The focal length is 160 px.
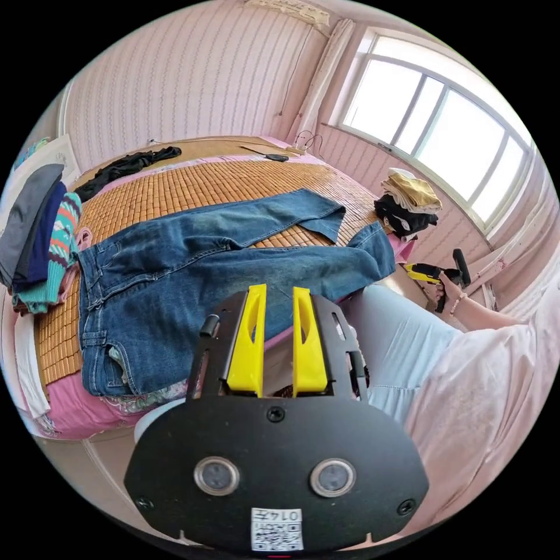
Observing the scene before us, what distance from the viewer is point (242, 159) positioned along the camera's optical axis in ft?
3.025

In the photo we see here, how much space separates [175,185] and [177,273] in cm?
56.7

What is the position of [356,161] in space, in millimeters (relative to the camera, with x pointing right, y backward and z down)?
(939, -1601, -1577)

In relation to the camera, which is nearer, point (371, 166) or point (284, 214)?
point (284, 214)

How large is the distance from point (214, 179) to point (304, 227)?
52.2 centimetres

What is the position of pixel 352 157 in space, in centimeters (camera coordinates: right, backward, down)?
(89.9, -161.0, -164.9)

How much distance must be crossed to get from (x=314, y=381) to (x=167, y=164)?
4.356ft

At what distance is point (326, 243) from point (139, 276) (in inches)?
22.99

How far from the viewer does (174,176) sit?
0.641m

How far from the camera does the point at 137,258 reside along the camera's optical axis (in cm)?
30.6

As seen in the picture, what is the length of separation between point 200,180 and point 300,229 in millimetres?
555

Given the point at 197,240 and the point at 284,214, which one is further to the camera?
the point at 284,214

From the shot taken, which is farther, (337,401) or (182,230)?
(182,230)

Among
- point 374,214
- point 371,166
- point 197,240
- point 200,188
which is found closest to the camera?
point 197,240

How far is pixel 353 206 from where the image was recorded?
828mm

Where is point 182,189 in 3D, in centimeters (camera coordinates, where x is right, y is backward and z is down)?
(-44.7, -57.3, -43.1)

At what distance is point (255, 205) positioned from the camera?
1.954ft

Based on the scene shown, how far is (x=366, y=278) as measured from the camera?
1.710 ft

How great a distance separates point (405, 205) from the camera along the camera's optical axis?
2.311 ft

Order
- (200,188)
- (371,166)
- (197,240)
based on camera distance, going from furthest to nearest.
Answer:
1. (371,166)
2. (200,188)
3. (197,240)

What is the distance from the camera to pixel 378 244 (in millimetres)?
606

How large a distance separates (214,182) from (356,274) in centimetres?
73.5

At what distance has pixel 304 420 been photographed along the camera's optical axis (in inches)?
1.75
